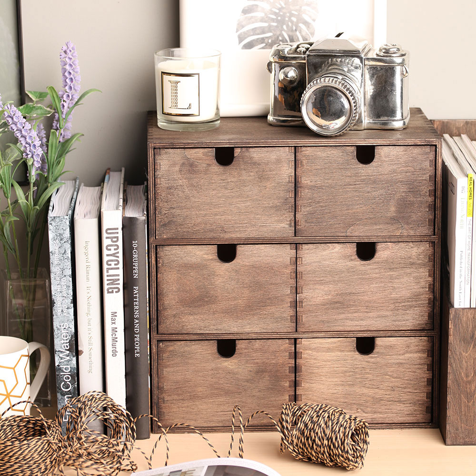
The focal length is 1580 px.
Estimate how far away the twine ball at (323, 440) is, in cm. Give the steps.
Edge pixels: (278, 423), (369, 444)
Physical size ~ 10.2 cm
Apparent size = sqrt((369 - 278)**2 + (444 - 423)**2) = 93 px
Distance = focal length * physical size / apparent size = 1580 * 10.2 / 93 = 173.3 cm
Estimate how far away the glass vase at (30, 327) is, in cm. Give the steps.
Edge pixels: (39, 269), (42, 406)
Physical size ~ 16.1 cm
Apparent size = sqrt((42 - 39)**2 + (406 - 269)**2) = 137 px
Distance = focal length * physical size / apparent size = 1580 * 16.1 / 137 = 185.7 cm
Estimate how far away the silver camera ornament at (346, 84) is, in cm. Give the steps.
Edge pixels: (270, 84), (407, 84)
Physical size ~ 15.4 cm
Apparent size = 407 - 270 = 137 px
Distance = focal length * physical size / apparent size = 1580 * 15.4 / 137 = 177.6 cm
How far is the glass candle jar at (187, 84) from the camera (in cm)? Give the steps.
Edge pixels: (186, 48), (186, 130)
Physical size ~ 9.3 cm
Apparent size = 130 - 48 = 82 px
Distance = focal length * physical size / apparent size = 1580 * 9.3 / 82 = 179.2 cm
